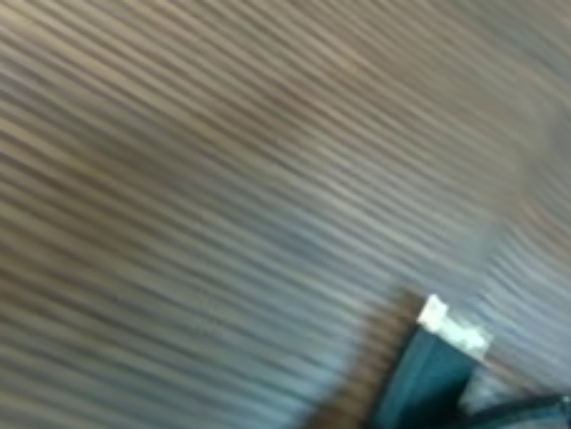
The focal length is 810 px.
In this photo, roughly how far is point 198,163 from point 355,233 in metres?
0.033

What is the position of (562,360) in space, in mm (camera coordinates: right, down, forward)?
(56, 29, 176)

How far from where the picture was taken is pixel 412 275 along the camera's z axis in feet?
0.498

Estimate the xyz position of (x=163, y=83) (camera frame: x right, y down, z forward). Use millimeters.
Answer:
(-19, -20, 122)

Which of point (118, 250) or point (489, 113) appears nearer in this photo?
point (118, 250)

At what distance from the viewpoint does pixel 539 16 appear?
0.531ft

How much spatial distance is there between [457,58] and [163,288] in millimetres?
70

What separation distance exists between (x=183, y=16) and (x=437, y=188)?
59mm

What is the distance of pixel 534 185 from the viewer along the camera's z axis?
0.166m

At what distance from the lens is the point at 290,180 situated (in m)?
0.136

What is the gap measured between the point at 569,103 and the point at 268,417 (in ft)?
0.288

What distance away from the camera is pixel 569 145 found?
0.170 m

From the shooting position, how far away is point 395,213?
148mm

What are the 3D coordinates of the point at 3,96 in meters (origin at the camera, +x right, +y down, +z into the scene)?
(-0.039, -0.017, 0.109)

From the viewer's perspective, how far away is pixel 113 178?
0.391 feet

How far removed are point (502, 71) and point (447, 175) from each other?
0.024 m

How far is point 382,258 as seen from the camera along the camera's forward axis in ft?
0.485

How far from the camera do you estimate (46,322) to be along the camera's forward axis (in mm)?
116

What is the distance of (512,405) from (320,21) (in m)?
0.087

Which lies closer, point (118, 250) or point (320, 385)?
point (118, 250)
